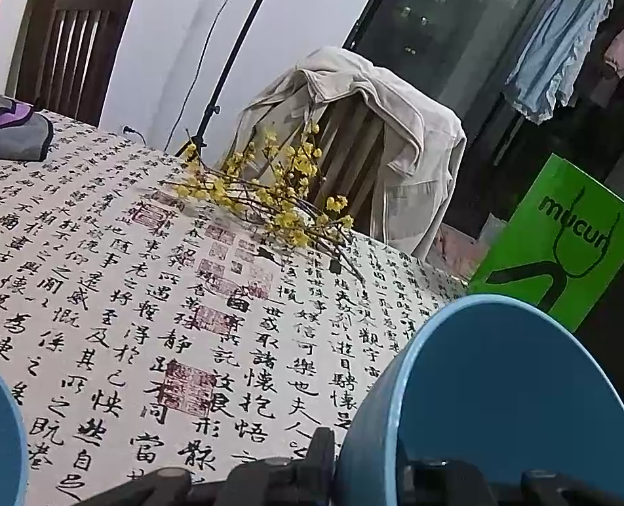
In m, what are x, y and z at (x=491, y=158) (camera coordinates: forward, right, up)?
(3.195, 1.222, 0.683)

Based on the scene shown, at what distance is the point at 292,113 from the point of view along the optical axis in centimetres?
128.4

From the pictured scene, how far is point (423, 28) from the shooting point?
1.947 metres

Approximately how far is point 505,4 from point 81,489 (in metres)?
2.296

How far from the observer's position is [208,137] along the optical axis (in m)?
1.840

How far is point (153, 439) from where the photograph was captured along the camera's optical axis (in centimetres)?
28.8

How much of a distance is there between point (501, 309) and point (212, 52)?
5.827 feet

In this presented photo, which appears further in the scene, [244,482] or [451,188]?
[451,188]

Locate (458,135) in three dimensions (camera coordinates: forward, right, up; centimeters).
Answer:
(131.5, 40.3, 33.9)

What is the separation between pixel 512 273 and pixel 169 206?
49.6 cm

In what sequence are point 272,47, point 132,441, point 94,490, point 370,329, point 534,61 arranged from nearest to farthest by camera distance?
1. point 94,490
2. point 132,441
3. point 370,329
4. point 272,47
5. point 534,61

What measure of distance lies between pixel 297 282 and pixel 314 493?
0.470 meters

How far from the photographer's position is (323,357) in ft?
1.480

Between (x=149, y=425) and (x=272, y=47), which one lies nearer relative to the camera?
(x=149, y=425)

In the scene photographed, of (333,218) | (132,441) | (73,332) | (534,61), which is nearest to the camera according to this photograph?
(132,441)

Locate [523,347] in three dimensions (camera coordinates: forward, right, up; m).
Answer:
(0.181, 0.085, -0.037)

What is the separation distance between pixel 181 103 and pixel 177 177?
1.287 metres

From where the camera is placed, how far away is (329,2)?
1748 millimetres

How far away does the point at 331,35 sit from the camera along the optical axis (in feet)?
6.036

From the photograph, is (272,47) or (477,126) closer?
(272,47)

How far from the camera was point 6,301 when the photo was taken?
12.97 inches

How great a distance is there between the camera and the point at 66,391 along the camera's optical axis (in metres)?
0.289
